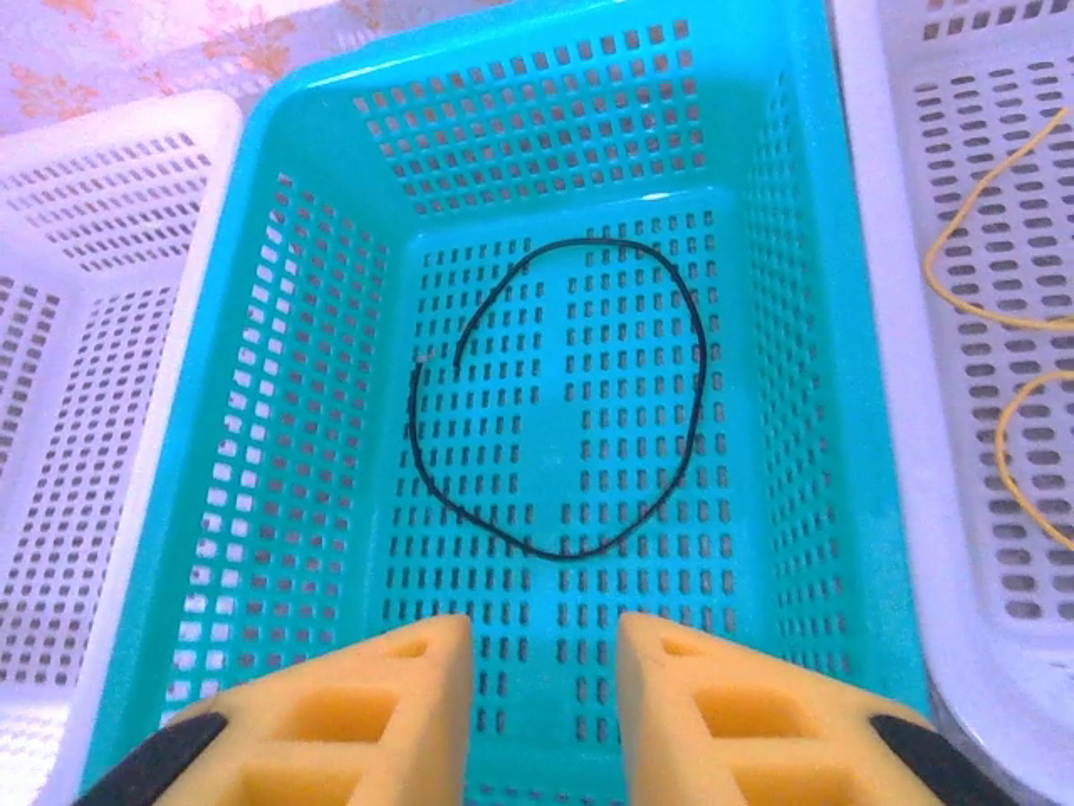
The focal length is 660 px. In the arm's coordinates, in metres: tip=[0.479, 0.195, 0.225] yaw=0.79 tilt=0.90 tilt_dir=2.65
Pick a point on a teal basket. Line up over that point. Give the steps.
Teal basket: at (423, 158)
Spot straight below the gripper: (709, 660)
Offset right in the image: about -0.118 m
Offset up in the image: about 0.248 m
Image right, in the arm's axes = (cos(yaw), sin(yaw)) = (cos(0.79), sin(0.79)) = (0.704, 0.710)
Image up, in the arm's axes = (-sin(yaw), cos(yaw)) = (-0.710, 0.704)
Move = offset right * image right + offset up * image up = -0.118 * (0.704, 0.710) + 0.248 * (-0.710, 0.704) = (-0.259, 0.091) m
Target = tip + move = (0.479, 0.195) + (-0.259, 0.091) = (0.220, 0.286) m
Distance to move = sqrt((-0.259)^2 + 0.091^2) = 0.275 m
Lined up before moving (within 0.02 m)? 0.275 >= 0.02, so no
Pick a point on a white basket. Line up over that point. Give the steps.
White basket: at (952, 83)
Spot straight below the gripper: (709, 660)
Offset right in the image: about 0.143 m
Offset up in the image: about 0.260 m
Image right, in the arm's axes = (cos(yaw), sin(yaw)) = (cos(0.79), sin(0.79)) = (0.704, 0.710)
Image up, in the arm's axes = (-sin(yaw), cos(yaw)) = (-0.710, 0.704)
Move = offset right * image right + offset up * image up = 0.143 * (0.704, 0.710) + 0.260 * (-0.710, 0.704) = (-0.084, 0.285) m
Target = tip + move = (0.479, 0.195) + (-0.084, 0.285) = (0.395, 0.480) m
Distance to move = sqrt((-0.084)^2 + 0.285^2) = 0.297 m
Lined up before moving (within 0.02 m)? 0.297 >= 0.02, so no
